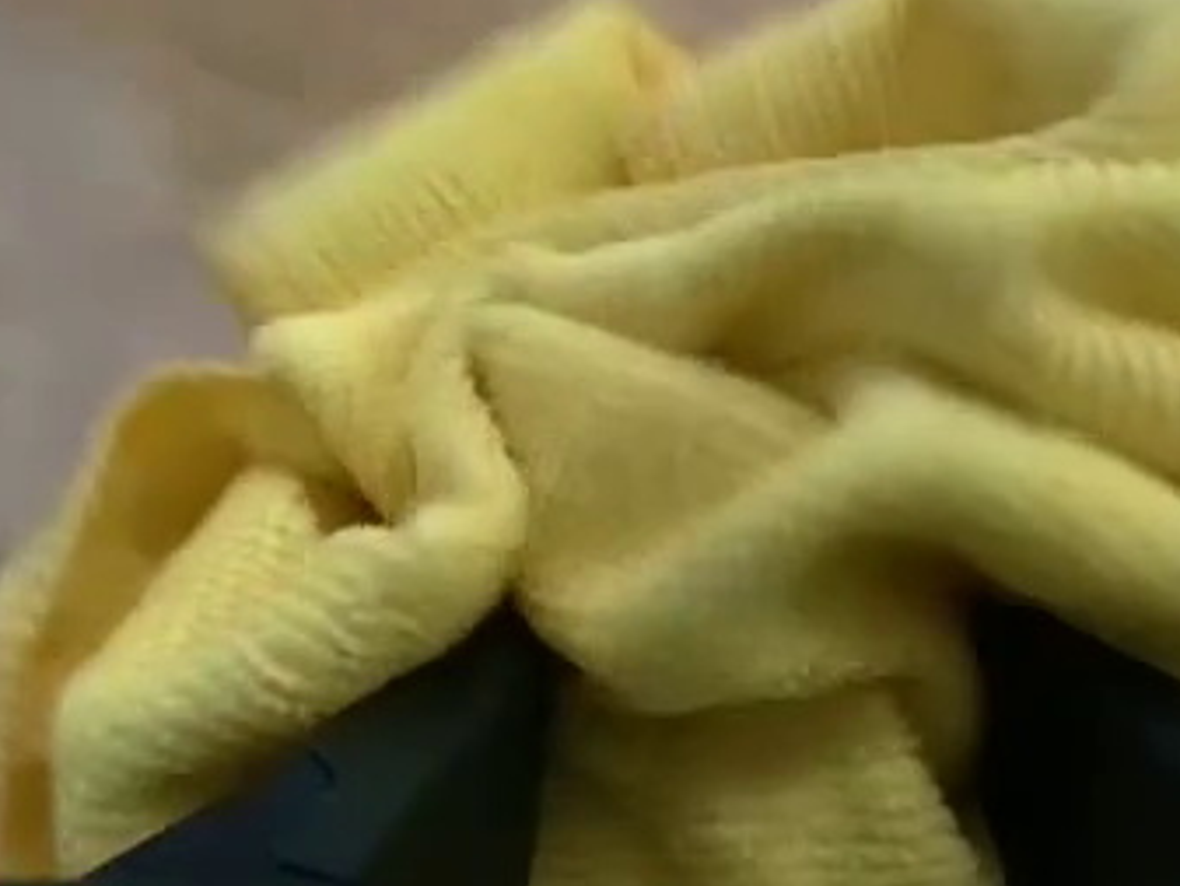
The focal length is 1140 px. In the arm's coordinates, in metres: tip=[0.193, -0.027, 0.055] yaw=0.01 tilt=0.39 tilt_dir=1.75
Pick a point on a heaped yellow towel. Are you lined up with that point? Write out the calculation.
Heaped yellow towel: pixel (852, 453)
Where the gripper would land: (771, 649)
Offset right in the picture ≈ 0.005 m
Offset up in the picture ≈ 0.018 m
Picture right, in the arm's axes = (cos(yaw), sin(yaw)) = (cos(0.01), sin(0.01)) = (1.000, 0.010)
Picture up, in the arm's axes = (-sin(yaw), cos(yaw)) = (-0.010, 1.000)
Move = offset right · picture right + offset up · picture up = 0.005 · (1.000, 0.010) + 0.018 · (-0.010, 1.000) = (0.005, 0.018) m
New position = tip + move = (0.193, -0.027) + (0.005, 0.018) = (0.198, -0.009) m
Distance to move = √(0.005² + 0.018²) = 0.019 m
Lined up (within 0.02 m)? 0.019 < 0.02, so yes
